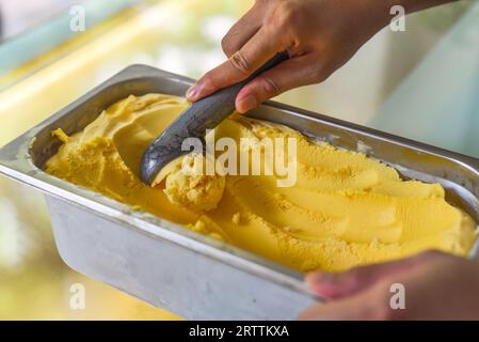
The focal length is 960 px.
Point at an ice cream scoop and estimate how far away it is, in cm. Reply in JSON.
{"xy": [195, 124], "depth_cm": 64.5}
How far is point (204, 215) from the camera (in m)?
0.611
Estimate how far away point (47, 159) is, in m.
0.631
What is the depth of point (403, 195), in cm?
62.6
